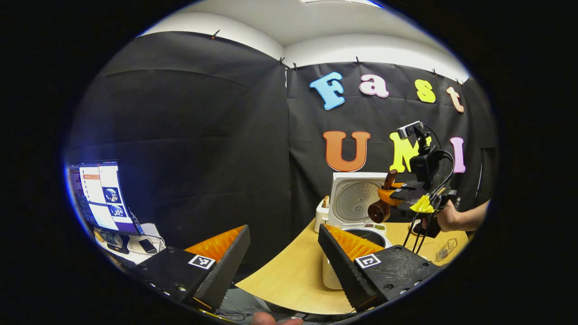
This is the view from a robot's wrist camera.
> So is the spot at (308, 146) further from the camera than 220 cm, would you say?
no
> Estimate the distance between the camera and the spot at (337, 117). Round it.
89 cm
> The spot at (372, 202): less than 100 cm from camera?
yes
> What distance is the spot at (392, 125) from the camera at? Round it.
73 cm
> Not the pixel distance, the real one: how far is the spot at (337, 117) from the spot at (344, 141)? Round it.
20 cm
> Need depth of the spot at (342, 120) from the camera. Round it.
88 cm
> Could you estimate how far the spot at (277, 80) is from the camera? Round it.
88 cm
